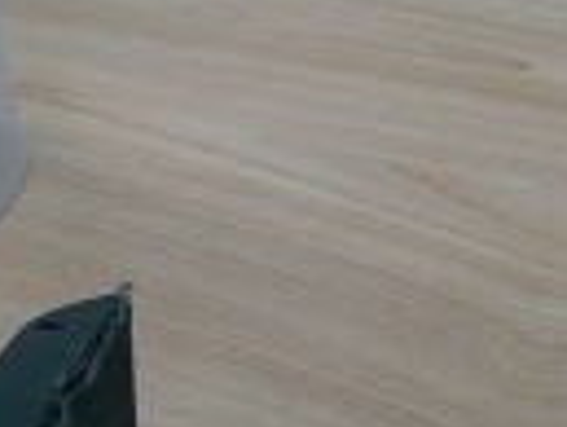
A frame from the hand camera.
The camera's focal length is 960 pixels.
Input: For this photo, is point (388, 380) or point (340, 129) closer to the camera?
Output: point (388, 380)
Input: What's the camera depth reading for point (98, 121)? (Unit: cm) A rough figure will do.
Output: 28 cm
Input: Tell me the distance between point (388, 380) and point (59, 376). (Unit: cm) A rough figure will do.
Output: 13 cm
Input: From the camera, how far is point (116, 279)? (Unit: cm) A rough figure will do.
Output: 23 cm
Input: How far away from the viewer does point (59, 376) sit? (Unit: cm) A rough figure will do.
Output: 8 cm
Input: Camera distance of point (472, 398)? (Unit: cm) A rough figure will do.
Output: 20 cm
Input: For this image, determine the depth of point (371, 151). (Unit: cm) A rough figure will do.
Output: 26 cm
